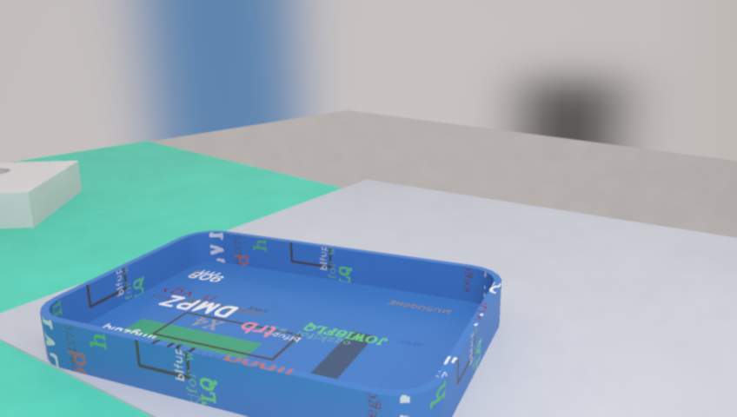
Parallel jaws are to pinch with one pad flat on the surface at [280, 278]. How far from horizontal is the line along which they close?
90 degrees
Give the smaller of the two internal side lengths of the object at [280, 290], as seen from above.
13 centimetres
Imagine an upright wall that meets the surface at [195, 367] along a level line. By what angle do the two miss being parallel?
0 degrees
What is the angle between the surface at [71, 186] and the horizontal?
90 degrees
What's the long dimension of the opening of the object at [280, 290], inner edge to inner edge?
19 centimetres
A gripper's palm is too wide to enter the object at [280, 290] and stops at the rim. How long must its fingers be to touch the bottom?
2 centimetres
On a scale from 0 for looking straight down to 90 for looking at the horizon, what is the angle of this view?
73 degrees
